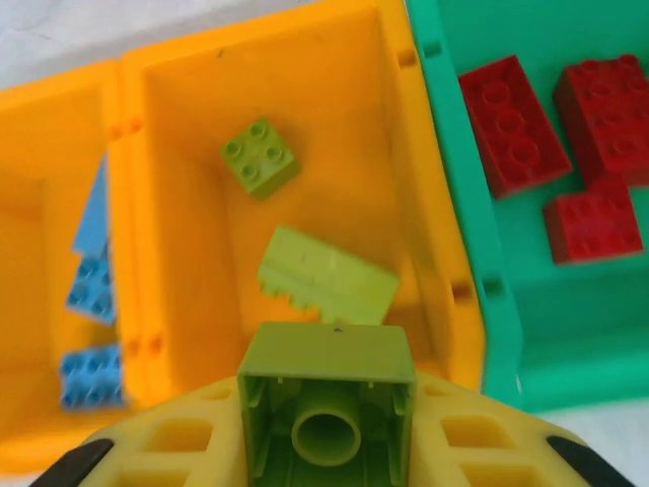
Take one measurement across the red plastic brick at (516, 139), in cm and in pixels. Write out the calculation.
True span: about 6.4 cm
Edges: (487, 65), (534, 185)
Apparent span = sqrt((534 - 487)^2 + (185 - 65)^2) = 129 px
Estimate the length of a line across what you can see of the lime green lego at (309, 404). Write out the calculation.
True span: about 3.0 cm
Edges: (241, 404), (413, 404)
Apparent span = 413 - 241 = 172 px
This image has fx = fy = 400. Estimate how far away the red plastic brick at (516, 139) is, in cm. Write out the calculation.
Depth = focal length * true span / apparent span = 400 * 6.4 / 129 = 19.8 cm
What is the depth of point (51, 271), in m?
0.24
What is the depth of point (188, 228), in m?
0.18
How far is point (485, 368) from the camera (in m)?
0.14
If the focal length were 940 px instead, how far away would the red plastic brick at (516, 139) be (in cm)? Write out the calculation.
Depth = focal length * true span / apparent span = 940 * 6.4 / 129 = 46.6 cm
